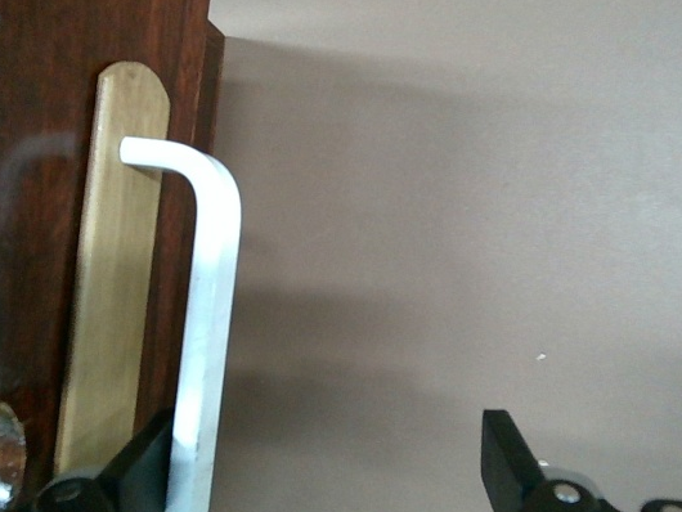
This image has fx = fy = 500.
| depth reading for the spot at 291,137 | 0.286m |
| the white loop handle seen at 203,332 distance from lens | 0.131m |
| sensor-to-spot at 584,59 distance | 0.247m |
| spatial distance the spot at 584,59 to the white loop handle seen at 203,332 | 0.232m |
| the spot at 313,31 depth value | 0.282m |
| depth diff the spot at 389,23 - the spot at 156,17 | 0.117m |
